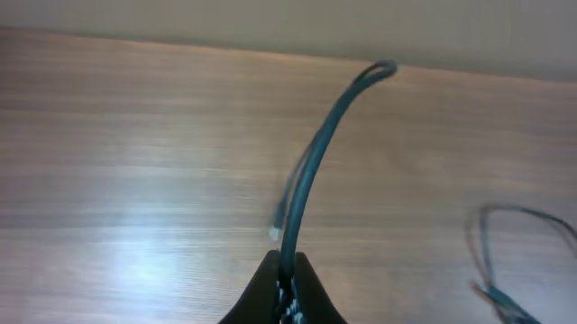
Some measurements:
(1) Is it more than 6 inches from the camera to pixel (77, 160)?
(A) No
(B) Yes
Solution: B
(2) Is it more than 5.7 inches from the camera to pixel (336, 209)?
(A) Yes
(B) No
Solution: A
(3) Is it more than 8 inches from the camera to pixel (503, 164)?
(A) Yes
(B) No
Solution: A
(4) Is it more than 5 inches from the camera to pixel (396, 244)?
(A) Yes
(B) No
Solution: A
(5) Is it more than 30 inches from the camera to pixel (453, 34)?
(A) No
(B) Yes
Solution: A
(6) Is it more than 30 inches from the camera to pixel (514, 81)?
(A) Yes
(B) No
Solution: B
